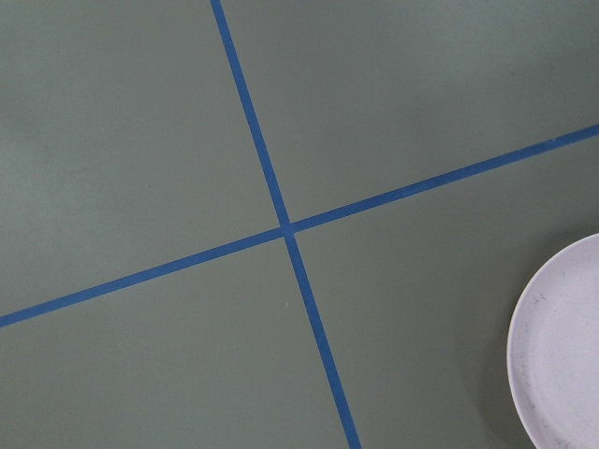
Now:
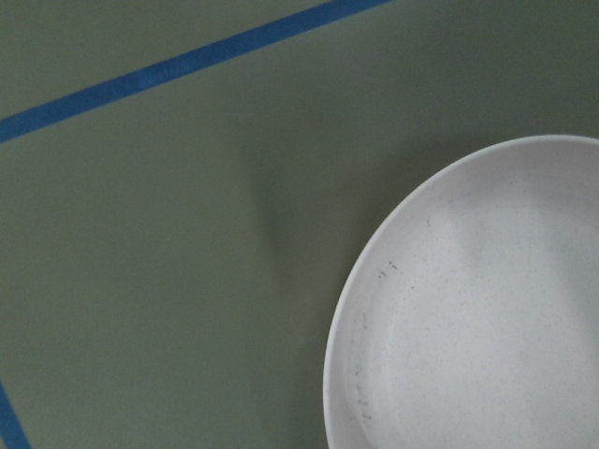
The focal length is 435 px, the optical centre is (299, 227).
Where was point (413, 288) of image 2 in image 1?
[555, 311]
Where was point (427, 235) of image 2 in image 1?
[563, 281]
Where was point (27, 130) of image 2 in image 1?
[349, 215]
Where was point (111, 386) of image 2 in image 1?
[382, 349]
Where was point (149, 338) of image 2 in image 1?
[403, 325]
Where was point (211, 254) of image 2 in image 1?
[437, 284]
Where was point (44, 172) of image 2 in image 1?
[356, 236]
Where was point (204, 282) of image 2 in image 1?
[433, 298]
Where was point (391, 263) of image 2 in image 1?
[542, 295]
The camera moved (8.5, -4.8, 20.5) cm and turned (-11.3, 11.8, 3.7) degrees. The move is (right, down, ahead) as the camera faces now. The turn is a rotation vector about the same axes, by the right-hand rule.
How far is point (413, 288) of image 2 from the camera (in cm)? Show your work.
Match in image 1: (555, 311)
Lens distortion: small
With the camera's turn undone = (555, 311) rotated by (11.3, -11.8, -3.7) degrees = (445, 208)
Disparity in y = 208 − 288 = -80 px
Pixels from centre = 208 − 227 = -19 px
Depth = (focal length × move down − pixels from centre × move ahead) / disparity = (435 × (-4.8) − (-19) × 20.5) / (-80) = (-2088 − (-389.5)) / (-80) = -1698.5 / (-80) = 21.2 cm
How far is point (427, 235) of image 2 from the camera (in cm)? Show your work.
Match in image 1: (563, 281)
Lens distortion: small
With the camera's turn undone = (563, 281) rotated by (11.3, -11.8, -3.7) degrees = (452, 181)
Disparity in y = 181 − 235 = -54 px
Pixels from centre = 181 − 227 = -46 px
Depth = (focal length × move down − pixels from centre × move ahead) / disparity = (435 × (-4.8) − (-46) × 20.5) / (-54) = (-2088 − (-943)) / (-54) = -1145 / (-54) = 21.2 cm
